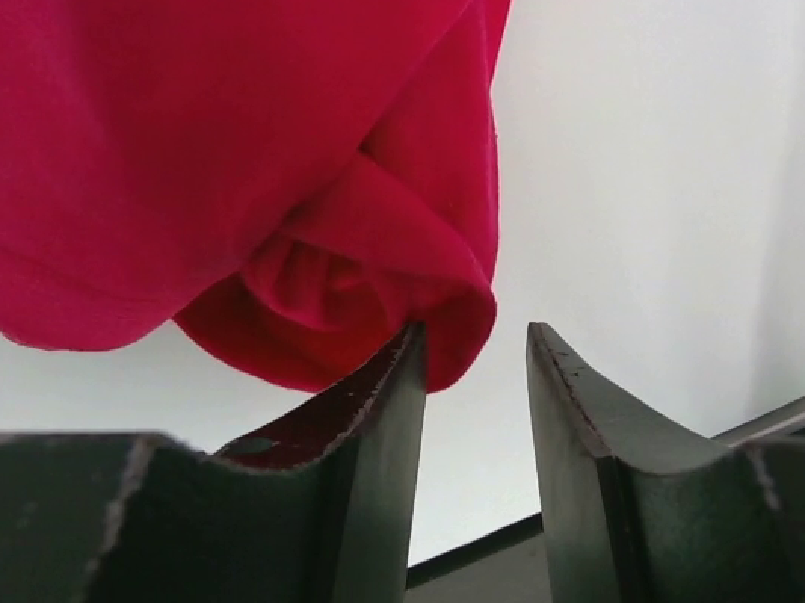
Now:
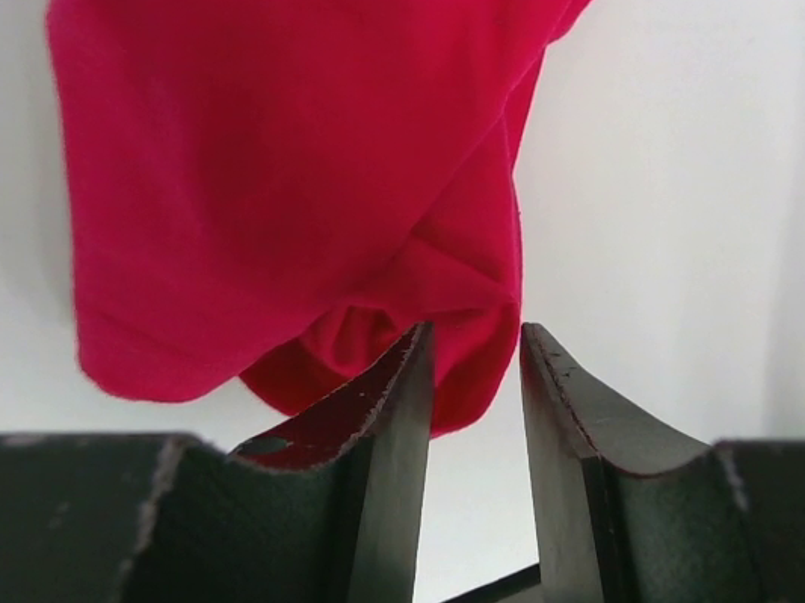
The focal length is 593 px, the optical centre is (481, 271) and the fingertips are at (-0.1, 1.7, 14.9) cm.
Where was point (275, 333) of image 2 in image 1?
[204, 266]
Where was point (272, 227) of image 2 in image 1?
[194, 137]
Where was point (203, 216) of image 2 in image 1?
[106, 123]
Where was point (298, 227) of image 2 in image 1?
[226, 138]
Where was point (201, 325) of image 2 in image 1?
[114, 258]
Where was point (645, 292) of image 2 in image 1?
[631, 236]
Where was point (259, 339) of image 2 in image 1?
[185, 273]
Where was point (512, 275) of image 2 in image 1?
[486, 208]
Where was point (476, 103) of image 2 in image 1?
out of view
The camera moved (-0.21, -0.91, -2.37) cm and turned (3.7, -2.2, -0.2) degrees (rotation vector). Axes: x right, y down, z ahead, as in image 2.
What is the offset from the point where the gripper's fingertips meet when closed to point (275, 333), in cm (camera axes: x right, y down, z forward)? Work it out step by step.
Match in image 1: (204, 266)
Lens distortion: small
Corrected for the turn = (204, 266) rotated by (-3.7, 2.2, 0.2) degrees = (231, 303)
Shift in x = 231 - 275 = -44 px
Pixels from centre = 231 - 481 = -250 px
Depth = (focal length * move right - pixels from centre * move ahead) / shift = (593 * (-0.21) - (-250) * (-2.37)) / (-44) = (-124.53 - 592.5) / (-44) = -717.03 / (-44) = 16.3 cm
Right of the camera = (x - centre x) * depth / focal length = (275 - 481) * 16.3 / 593 = -5.7 cm
Down from the camera = (y - centre y) * depth / focal length = (333 - 271) * 16.3 / 593 = 1.7 cm
From the fingertips = (right, down, depth) - fingertips = (-5.7, 1.7, 16.3) - (-0.1, 1.7, 14.9) = (-5.6, 0.0, 1.4) cm
Would the fingertips close on that exact spot? no
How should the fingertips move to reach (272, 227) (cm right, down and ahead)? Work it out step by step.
Match in image 1: (194, 137)
Lens distortion: small
Corrected for the turn = (194, 137) rotated by (-3.7, 2.2, 0.2) degrees = (225, 178)
Shift in y = 178 - 227 = -49 px
Pixels from centre = 178 - 271 = -93 px
Depth = (focal length * move down - pixels from centre * move ahead) / shift = (593 * (-0.91) - (-93) * (-2.37)) / (-49) = (-539.63 - 220.41) / (-49) = -760.04 / (-49) = 15.5 cm
Right of the camera = (x - centre x) * depth / focal length = (272 - 481) * 15.5 / 593 = -5.5 cm
Down from the camera = (y - centre y) * depth / focal length = (227 - 271) * 15.5 / 593 = -1.2 cm
From the fingertips = (right, down, depth) - fingertips = (-5.5, -1.2, 15.5) - (-0.1, 1.7, 14.9) = (-5.4, -2.9, 0.6) cm
Would the fingertips close on that exact spot? no
